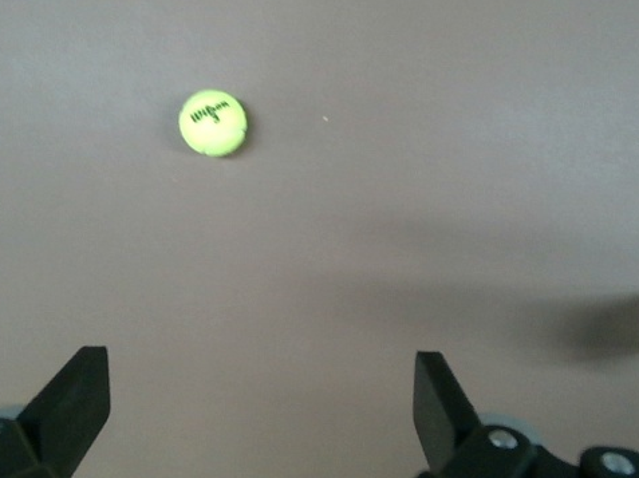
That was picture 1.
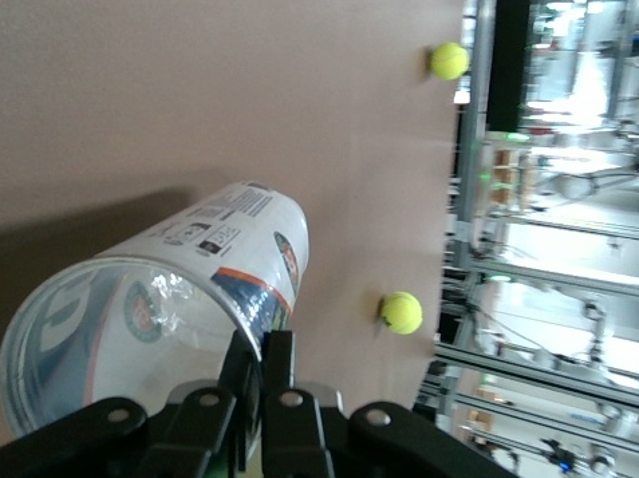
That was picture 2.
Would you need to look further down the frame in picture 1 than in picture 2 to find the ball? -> No.
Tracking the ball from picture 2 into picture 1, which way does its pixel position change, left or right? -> Left.
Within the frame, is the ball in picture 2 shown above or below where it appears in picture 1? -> Below.
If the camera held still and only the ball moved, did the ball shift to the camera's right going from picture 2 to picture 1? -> No.
